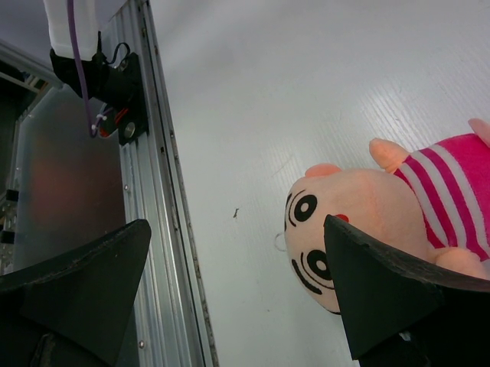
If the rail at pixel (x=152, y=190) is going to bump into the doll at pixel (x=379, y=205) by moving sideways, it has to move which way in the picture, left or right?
right
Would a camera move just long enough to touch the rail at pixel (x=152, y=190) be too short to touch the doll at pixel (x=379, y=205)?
no
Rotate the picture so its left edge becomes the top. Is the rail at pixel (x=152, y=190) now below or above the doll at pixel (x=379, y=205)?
above
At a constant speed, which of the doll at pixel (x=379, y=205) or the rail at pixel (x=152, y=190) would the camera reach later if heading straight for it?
the rail
